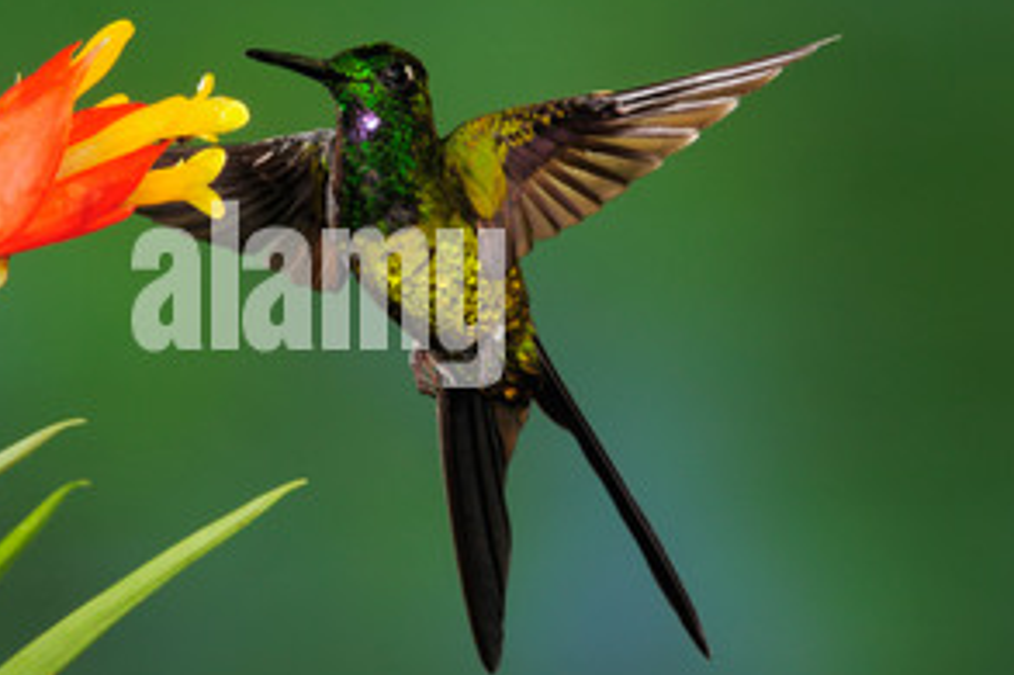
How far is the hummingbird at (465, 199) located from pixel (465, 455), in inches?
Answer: 2.3 inches
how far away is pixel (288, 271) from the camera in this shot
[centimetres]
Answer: 47.4 centimetres
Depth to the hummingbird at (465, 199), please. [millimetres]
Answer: 472 millimetres
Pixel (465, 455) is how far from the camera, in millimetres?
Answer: 444 millimetres
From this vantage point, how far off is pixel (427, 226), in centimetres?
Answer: 45.7 centimetres
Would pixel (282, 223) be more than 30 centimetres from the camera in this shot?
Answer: yes
